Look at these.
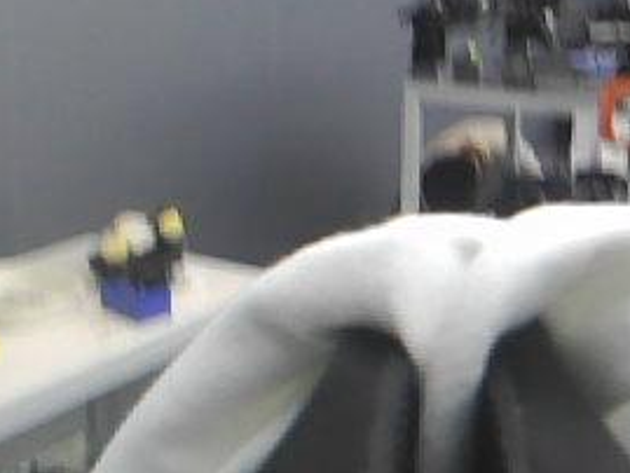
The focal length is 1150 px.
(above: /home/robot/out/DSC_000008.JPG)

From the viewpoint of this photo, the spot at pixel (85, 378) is 178cm away.
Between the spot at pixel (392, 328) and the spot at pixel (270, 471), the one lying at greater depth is the spot at pixel (392, 328).
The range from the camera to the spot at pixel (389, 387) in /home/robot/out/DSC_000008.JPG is 10cm.
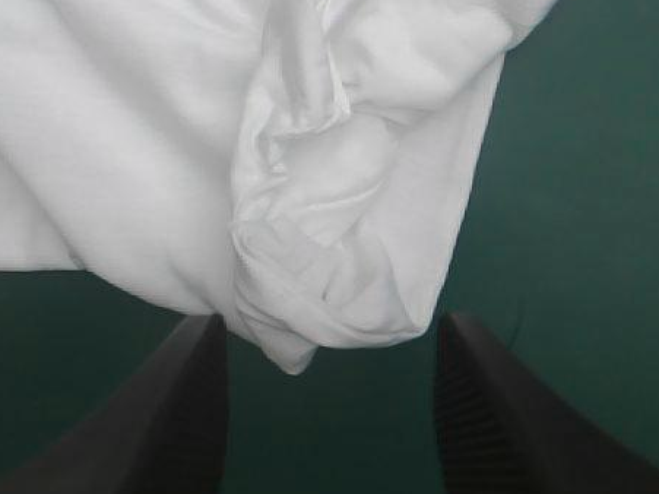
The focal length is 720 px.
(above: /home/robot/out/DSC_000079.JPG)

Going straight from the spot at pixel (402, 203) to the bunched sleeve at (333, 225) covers 3cm.
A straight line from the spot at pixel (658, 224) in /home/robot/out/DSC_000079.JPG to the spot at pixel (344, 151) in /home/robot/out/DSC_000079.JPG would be 11cm long.
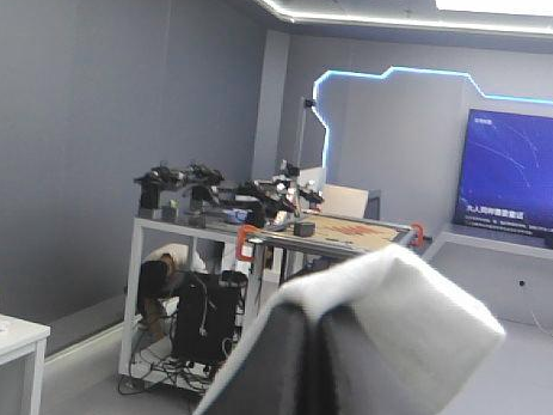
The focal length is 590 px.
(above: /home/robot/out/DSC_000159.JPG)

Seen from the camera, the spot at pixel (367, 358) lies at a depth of 9cm.
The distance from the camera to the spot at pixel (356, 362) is 9cm.
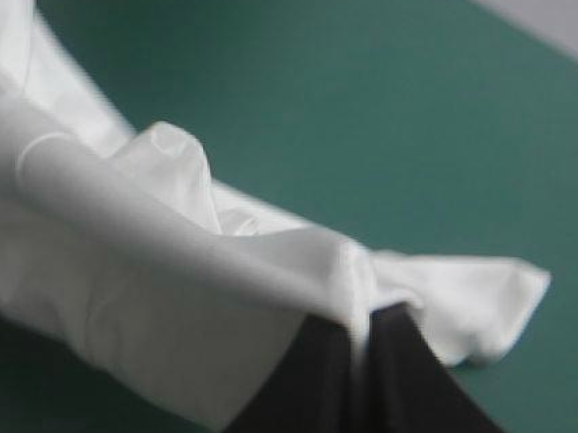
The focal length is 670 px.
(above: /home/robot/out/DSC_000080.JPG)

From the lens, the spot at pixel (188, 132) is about 50cm away.
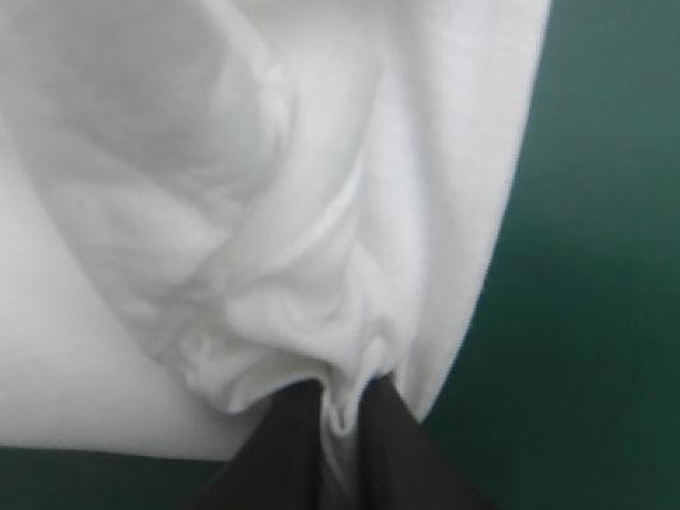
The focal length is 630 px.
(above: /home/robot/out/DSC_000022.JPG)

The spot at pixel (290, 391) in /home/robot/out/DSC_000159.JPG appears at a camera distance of 9cm.
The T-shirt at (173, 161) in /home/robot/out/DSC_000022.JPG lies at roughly 11cm from the camera.
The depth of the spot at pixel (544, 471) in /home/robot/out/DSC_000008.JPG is 9cm.
